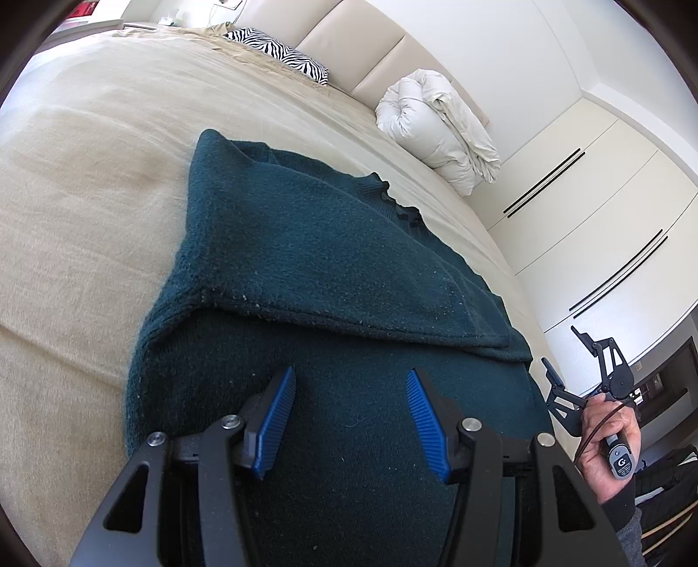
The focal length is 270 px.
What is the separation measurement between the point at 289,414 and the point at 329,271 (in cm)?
8.0

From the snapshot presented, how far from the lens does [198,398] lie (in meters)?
0.077

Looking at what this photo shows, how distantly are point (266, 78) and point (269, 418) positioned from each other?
0.699 m

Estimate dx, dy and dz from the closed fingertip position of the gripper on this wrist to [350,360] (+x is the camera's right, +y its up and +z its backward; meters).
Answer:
(0.001, 0.004, -0.007)

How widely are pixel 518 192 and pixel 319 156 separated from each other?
7.172 feet

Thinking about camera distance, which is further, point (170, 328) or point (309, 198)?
point (309, 198)

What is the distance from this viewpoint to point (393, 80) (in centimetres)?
124.2

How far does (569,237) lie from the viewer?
4.500 ft

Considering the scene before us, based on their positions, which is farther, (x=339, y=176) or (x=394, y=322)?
(x=339, y=176)

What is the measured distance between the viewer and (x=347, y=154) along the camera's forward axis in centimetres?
38.2

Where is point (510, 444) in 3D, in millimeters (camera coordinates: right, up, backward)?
(53, -47, -67)

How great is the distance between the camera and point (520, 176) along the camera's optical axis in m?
1.762

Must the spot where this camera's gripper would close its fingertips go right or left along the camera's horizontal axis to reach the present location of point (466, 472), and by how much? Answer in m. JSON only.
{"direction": "right", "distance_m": 0.033}

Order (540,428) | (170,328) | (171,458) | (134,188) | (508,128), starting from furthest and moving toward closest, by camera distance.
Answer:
1. (508,128)
2. (540,428)
3. (134,188)
4. (170,328)
5. (171,458)

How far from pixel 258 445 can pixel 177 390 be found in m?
0.034

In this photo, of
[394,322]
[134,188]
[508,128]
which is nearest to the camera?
[134,188]

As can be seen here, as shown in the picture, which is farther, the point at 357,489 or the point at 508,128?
the point at 508,128

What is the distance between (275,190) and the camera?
16.5cm

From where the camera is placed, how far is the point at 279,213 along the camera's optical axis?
0.502 ft

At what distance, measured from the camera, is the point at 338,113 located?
68.6 centimetres

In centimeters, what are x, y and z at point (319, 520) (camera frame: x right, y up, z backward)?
(-1.1, -8.4, -7.7)

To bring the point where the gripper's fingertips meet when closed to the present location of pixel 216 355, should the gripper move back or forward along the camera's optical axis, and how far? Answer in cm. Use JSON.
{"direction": "back", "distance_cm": 4.1}

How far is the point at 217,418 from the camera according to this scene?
80mm

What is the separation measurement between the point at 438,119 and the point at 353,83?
72.0cm

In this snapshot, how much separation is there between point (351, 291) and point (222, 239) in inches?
2.96

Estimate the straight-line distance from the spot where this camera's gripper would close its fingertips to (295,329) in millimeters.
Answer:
33

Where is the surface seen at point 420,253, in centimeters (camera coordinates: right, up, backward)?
(6.9, 4.6, -24.9)
